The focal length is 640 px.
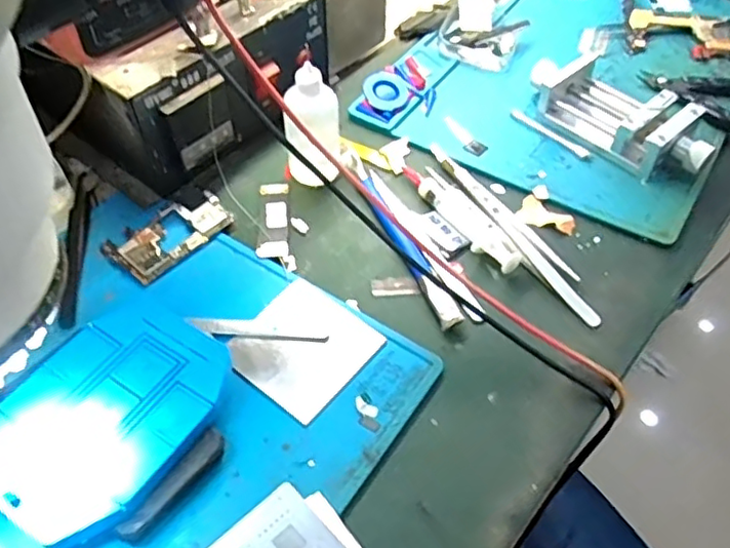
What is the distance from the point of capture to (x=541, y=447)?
0.324 m

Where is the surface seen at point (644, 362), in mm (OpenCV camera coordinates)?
(533, 169, 1228)

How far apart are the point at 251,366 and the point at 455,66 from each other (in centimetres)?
30.7

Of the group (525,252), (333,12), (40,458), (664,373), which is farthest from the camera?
(664,373)

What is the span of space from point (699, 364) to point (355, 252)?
3.551ft

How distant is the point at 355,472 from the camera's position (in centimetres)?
31.2

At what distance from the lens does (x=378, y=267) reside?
0.398m

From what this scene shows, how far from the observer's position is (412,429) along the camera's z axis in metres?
0.330

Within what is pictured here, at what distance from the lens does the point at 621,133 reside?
0.432 metres

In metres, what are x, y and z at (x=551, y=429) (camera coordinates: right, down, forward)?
(0.095, 0.080, 0.330)

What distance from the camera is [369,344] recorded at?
0.359 metres

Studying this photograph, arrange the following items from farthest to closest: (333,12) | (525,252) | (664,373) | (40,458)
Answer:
(664,373)
(333,12)
(525,252)
(40,458)

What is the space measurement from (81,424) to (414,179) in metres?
0.254

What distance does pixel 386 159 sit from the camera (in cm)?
45.4

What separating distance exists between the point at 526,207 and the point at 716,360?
3.338 ft

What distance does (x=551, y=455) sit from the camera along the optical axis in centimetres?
32.2

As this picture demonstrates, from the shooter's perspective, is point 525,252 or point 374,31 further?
point 374,31

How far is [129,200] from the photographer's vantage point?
429 mm

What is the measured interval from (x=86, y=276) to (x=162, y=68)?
0.430 ft

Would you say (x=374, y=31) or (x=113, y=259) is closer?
(x=113, y=259)

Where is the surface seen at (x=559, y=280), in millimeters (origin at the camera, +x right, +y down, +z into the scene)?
(116, 4, 383)

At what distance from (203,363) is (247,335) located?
0.038 m

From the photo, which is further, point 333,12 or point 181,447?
point 333,12
